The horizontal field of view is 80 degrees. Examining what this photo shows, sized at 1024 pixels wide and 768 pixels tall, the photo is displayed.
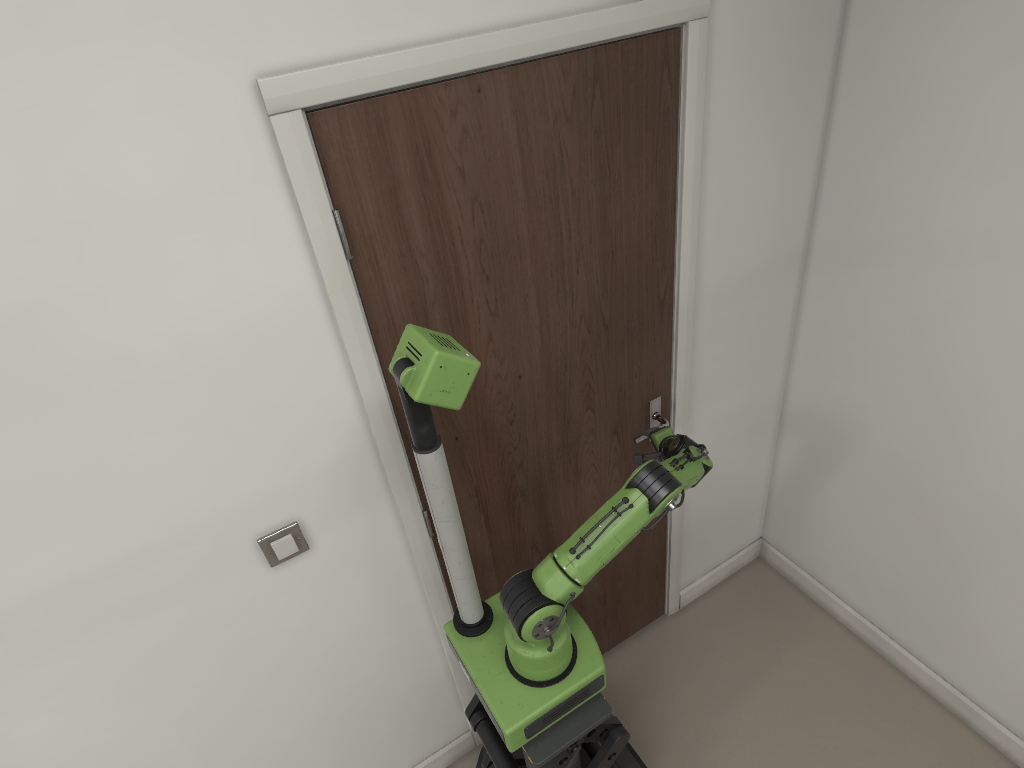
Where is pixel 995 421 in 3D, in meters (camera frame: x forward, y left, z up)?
(1.511, -1.192, -0.092)

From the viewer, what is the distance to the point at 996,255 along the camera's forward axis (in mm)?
1369

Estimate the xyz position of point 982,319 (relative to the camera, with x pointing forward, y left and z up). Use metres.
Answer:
(1.446, -1.110, 0.152)

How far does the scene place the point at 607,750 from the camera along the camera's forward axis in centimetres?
135.8

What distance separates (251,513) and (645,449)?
3.602 feet

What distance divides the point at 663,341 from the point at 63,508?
1358mm

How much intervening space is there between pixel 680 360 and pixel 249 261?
3.742 ft

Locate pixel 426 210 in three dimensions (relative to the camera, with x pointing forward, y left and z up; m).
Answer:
(1.139, 0.159, 0.322)

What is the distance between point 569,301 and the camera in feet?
4.647

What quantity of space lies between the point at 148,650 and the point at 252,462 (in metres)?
0.468

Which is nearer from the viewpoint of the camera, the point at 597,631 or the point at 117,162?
the point at 117,162

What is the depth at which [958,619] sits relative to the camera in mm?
1827

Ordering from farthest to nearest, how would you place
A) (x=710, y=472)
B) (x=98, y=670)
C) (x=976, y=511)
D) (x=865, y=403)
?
(x=710, y=472) > (x=865, y=403) > (x=976, y=511) > (x=98, y=670)

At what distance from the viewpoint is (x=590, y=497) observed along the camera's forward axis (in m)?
1.794

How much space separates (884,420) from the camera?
1.784 m

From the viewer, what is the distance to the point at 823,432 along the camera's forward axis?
2.001 metres

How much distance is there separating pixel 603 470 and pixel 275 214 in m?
1.133

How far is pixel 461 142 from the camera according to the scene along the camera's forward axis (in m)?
1.115

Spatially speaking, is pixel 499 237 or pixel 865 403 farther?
pixel 865 403

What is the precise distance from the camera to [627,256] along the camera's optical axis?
144.6 cm

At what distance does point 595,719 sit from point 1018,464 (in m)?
1.206

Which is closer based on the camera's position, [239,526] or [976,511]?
[239,526]

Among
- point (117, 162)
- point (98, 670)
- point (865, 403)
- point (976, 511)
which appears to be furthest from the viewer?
point (865, 403)
